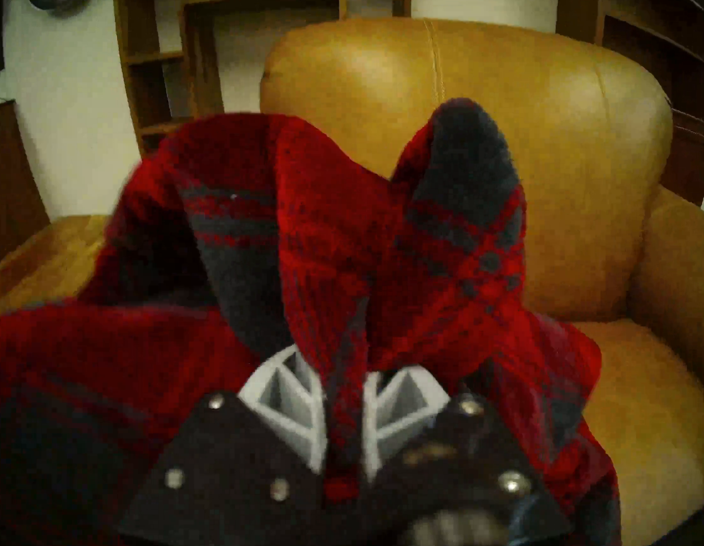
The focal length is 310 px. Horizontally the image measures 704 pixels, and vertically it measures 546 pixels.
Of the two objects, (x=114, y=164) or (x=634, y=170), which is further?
(x=114, y=164)

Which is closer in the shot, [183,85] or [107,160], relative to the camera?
[183,85]

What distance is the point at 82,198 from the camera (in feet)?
5.073

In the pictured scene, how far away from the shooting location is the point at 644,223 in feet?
1.552

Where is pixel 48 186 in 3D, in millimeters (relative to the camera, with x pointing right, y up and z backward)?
(-1821, 503, -1488)

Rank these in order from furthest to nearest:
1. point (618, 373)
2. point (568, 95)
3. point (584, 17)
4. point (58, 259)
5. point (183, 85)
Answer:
point (183, 85)
point (584, 17)
point (58, 259)
point (568, 95)
point (618, 373)

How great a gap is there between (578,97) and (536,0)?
123.6 centimetres

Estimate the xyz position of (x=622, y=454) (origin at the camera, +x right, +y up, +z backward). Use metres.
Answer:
(0.275, -0.187, -0.256)

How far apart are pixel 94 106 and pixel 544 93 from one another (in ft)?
6.195

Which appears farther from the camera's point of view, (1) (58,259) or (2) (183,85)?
(2) (183,85)

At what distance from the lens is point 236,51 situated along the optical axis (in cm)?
119.7

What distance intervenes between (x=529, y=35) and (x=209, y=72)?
4.086 ft

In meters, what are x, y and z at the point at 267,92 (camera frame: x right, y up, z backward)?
(-0.141, 0.302, -0.483)

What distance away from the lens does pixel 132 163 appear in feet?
4.759

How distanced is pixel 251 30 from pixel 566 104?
1.305 metres

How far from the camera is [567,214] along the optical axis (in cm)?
43.5

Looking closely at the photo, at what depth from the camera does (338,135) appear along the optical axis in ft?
1.466

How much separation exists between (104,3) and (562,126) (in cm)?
186.9

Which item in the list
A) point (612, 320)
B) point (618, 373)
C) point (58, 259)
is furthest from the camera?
point (58, 259)

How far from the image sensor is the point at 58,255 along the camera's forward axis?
68.1 centimetres

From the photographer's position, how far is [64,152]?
4.531ft

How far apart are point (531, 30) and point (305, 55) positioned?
1.279ft

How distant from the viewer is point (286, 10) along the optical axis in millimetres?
1097
